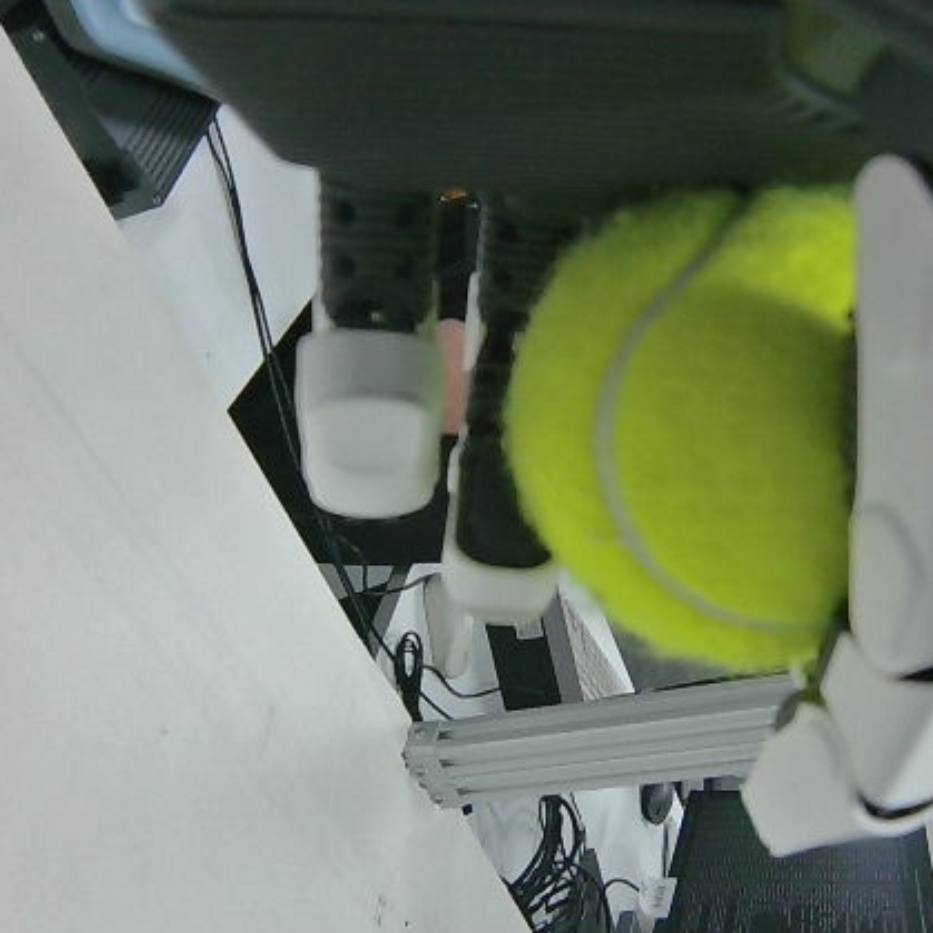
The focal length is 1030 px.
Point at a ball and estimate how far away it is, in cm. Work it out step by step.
Location: (695, 433)
Edges: (675, 657), (681, 194)
Size in pixels = sqrt((681 - 675)**2 + (657 - 194)**2) = 463 px
Physical size ~ 5.1 cm
Distance from the camera = focal length * physical size / size in pixels = 1030 * 5.1 / 463 = 11.3 cm
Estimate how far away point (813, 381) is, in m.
0.102
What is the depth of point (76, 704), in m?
0.427
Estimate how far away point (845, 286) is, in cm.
10.2
